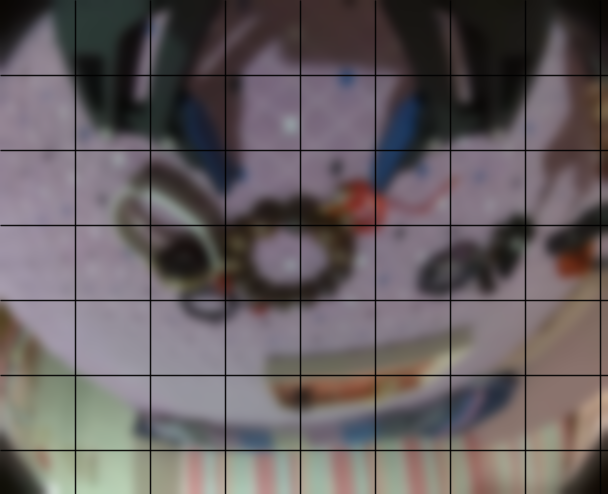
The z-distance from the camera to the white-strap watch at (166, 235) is 14.6 centimetres.
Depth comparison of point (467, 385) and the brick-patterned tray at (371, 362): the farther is point (467, 385).
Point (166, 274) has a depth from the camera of 12.8 centimetres.
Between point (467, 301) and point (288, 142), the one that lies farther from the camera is point (467, 301).
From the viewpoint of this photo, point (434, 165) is 12.4 centimetres away.
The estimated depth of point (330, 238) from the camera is 13.9 centimetres.
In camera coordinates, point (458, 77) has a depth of 8.5 centimetres.
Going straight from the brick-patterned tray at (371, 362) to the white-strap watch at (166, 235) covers 28.5 centimetres.
